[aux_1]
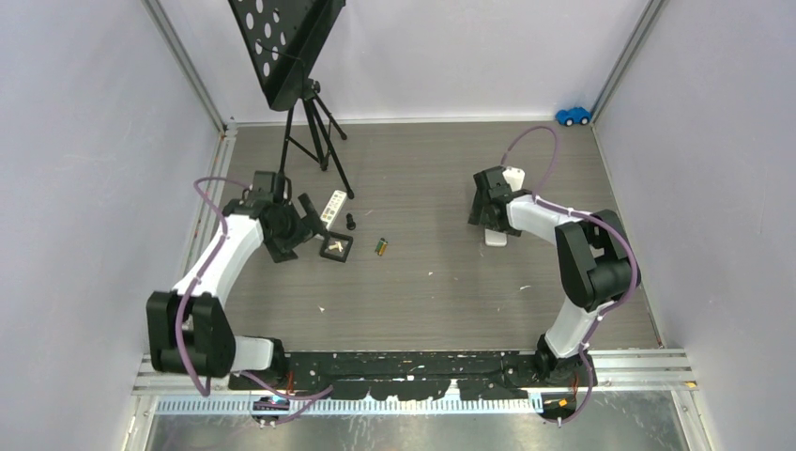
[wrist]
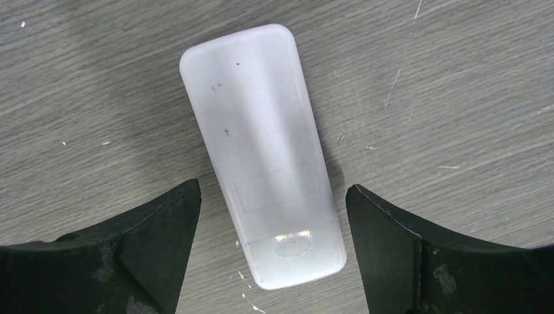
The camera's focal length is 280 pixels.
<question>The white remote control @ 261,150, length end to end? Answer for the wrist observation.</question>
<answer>Around 5.2 inches.</answer>
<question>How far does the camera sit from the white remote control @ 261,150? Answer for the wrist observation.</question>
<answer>Around 5.3 inches.</answer>
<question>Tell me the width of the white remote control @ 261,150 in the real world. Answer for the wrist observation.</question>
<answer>Around 2.1 inches.</answer>
